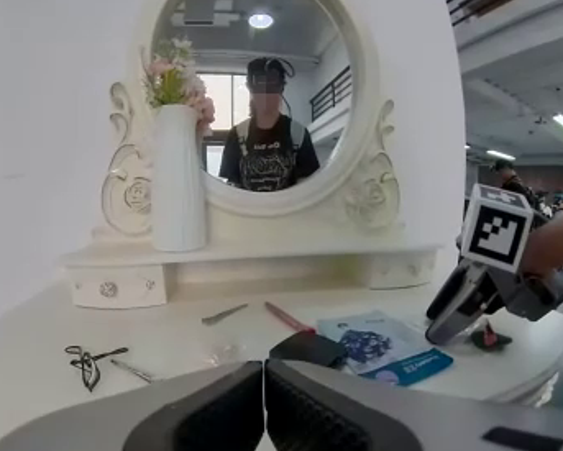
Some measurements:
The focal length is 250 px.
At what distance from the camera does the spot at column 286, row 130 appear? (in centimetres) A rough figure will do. 54
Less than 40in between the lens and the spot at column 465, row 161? yes
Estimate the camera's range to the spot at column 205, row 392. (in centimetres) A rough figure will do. 7
